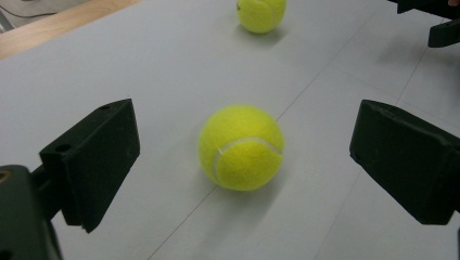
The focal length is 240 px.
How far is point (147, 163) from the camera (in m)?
0.208
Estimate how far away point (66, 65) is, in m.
0.281
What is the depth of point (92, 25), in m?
0.334
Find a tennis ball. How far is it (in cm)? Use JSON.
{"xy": [240, 142], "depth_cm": 15.6}
